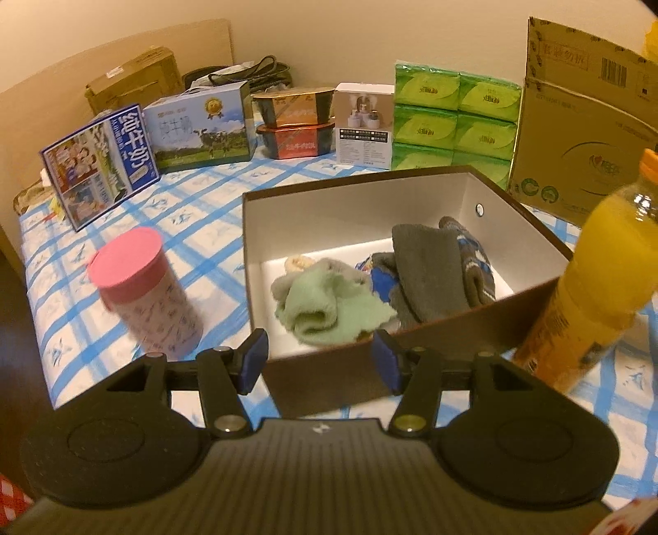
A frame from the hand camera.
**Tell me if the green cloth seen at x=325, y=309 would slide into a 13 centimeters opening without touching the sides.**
Yes.

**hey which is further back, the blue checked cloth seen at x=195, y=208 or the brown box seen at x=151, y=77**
The brown box.

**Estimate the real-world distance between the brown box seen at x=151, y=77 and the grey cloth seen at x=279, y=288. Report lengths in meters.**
~1.272 meters.

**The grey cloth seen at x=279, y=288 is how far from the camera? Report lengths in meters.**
~0.341 meters.

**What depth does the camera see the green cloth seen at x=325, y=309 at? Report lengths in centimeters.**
~29.1 centimeters.

